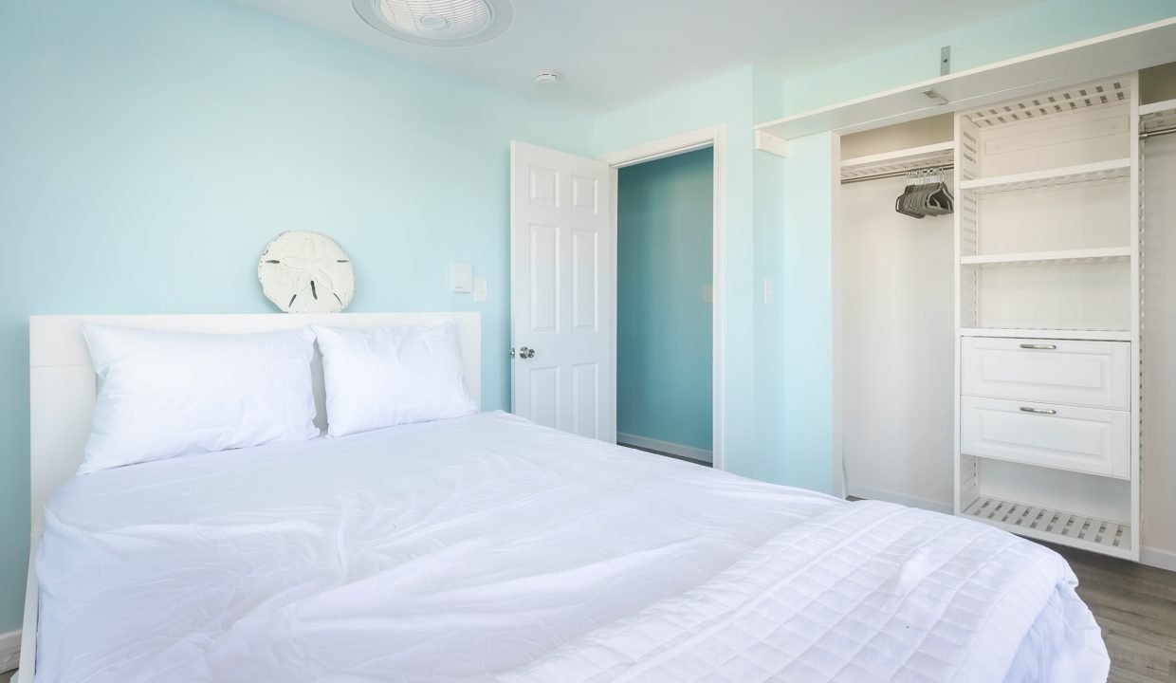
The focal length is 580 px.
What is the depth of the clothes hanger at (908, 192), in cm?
309.8
